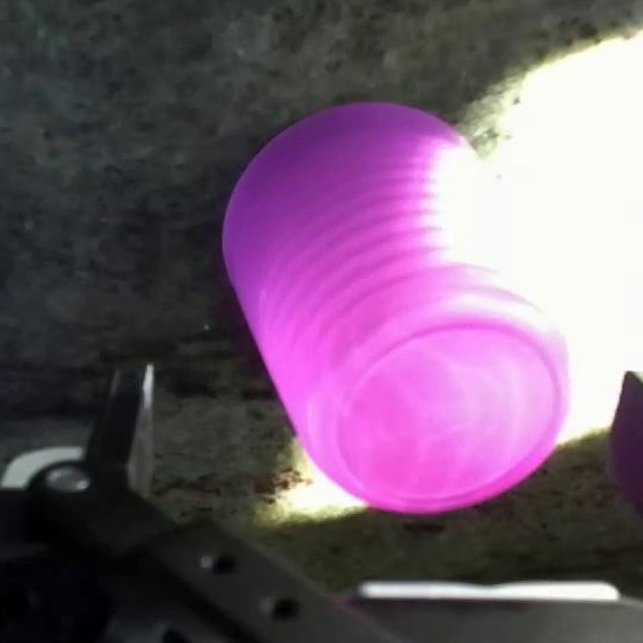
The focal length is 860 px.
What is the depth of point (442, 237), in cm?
17.4
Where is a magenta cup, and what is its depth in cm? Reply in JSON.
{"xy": [365, 269], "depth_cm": 17.1}
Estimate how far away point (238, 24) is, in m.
0.211
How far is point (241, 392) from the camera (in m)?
0.268
